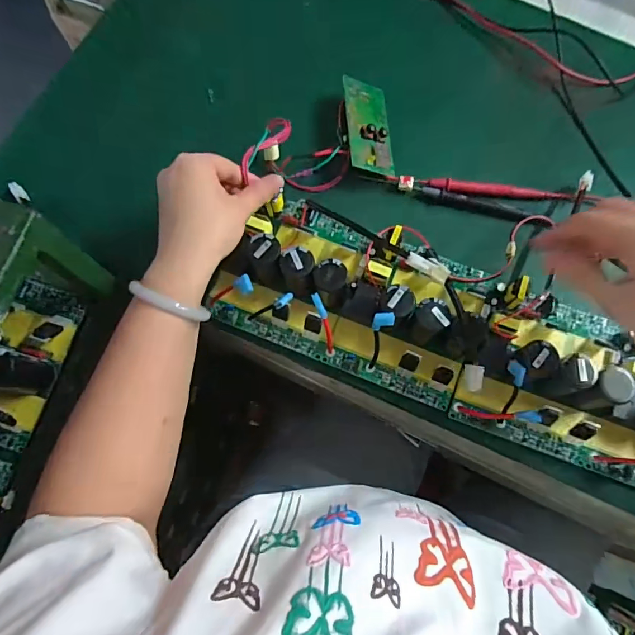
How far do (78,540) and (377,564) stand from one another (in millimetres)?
171

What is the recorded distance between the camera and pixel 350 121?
0.447m

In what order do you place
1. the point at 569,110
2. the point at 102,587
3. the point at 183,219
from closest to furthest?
the point at 102,587, the point at 183,219, the point at 569,110

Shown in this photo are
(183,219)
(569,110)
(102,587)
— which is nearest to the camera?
(102,587)

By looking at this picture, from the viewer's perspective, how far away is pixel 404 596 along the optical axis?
0.231 metres

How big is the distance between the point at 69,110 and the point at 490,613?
0.582m

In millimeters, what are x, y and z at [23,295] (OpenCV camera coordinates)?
(-258, -17, 400)

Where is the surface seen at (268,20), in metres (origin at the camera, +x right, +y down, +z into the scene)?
(-0.054, -0.331, 0.517)

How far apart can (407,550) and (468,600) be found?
0.141ft

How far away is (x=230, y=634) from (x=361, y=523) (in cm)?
9.9

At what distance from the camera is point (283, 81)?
51.6 cm

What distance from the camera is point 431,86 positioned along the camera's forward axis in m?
0.517

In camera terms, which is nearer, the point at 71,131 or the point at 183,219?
the point at 183,219

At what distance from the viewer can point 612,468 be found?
36.2 centimetres

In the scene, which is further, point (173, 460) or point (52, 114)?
point (52, 114)

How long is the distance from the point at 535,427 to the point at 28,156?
0.564m

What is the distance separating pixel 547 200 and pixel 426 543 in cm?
35.5

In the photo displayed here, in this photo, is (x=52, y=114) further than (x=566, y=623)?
Yes

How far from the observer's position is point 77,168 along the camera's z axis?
48.4cm

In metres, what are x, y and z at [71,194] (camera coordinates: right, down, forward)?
(-0.255, -0.126, 0.478)

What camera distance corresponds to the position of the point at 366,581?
0.229 metres

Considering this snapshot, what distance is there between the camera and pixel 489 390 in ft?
1.241

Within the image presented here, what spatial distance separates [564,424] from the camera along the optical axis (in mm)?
378
